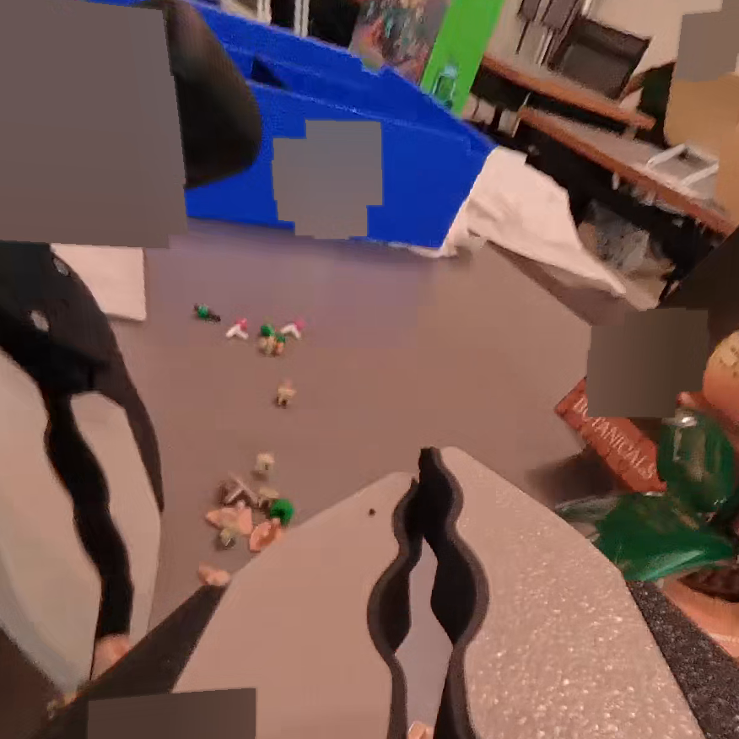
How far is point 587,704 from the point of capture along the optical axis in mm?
68

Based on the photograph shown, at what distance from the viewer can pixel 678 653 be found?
7.4 centimetres

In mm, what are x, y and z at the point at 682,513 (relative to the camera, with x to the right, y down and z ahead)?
(98, 45, 200)

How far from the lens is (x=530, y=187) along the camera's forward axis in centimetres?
95.0

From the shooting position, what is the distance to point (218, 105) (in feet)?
0.676

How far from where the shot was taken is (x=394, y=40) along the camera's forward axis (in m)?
1.098

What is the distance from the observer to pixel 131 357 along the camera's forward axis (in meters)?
0.374

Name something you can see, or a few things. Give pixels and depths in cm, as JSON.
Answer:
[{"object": "blue bin", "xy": [407, 137], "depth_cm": 59.8}]

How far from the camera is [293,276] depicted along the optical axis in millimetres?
530

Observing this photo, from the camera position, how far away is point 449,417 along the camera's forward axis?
0.418m
